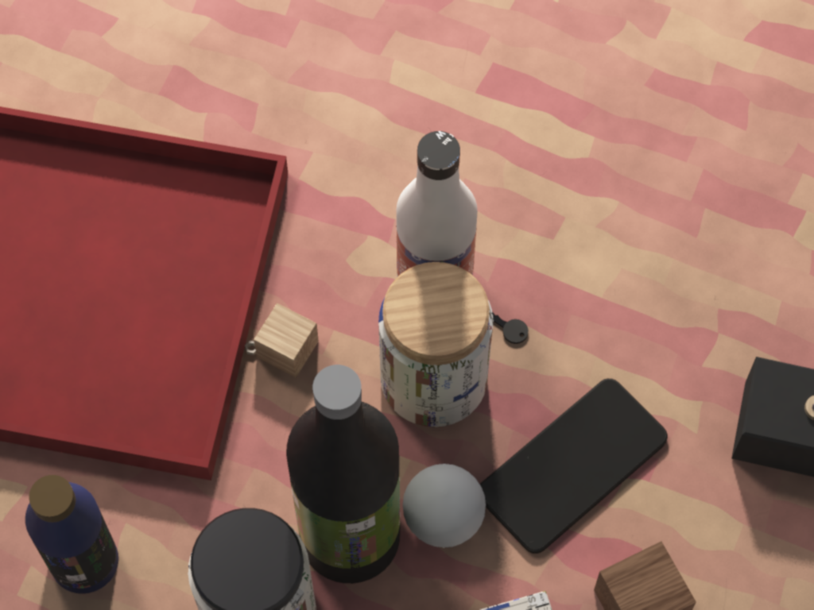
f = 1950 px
From where the picture was taken, the key seen at column 512, row 329 is about 1.55 metres away.
From the lens, the spot at pixel column 25, row 113 is about 1.60 metres away.
Measured from the camera, the bottle seen at column 436, row 209 is 1.40 metres away.
The camera sees the phone seen at column 572, row 465 at a depth of 1.50 metres.
A string stretched from the bottle seen at column 436, row 209 to the phone seen at column 572, row 465 would measure 0.24 metres.
Of the ball seen at column 443, row 505 and the spot at pixel column 388, row 43, the shallower in depth is the ball seen at column 443, row 505.
The real-world distance between the ball seen at column 443, row 505 and the key seen at column 512, row 329 is approximately 0.18 metres.
